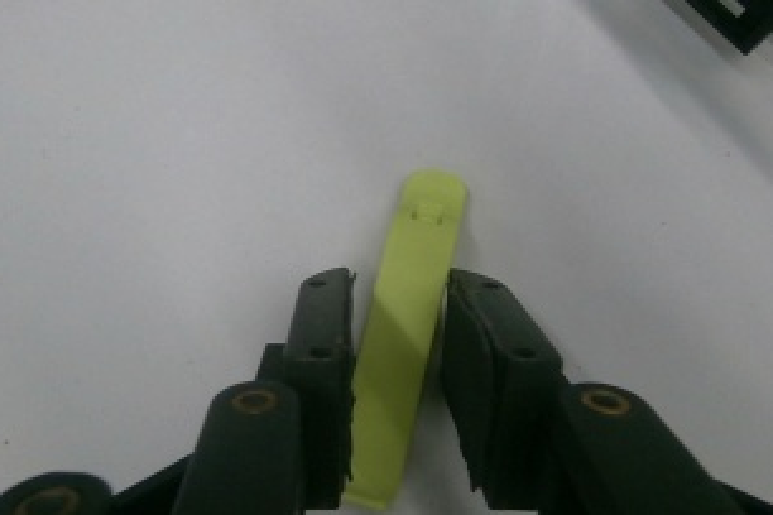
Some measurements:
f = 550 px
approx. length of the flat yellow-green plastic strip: 0.07 meters
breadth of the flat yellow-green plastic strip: 0.01 meters
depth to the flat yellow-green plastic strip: 0.09 meters
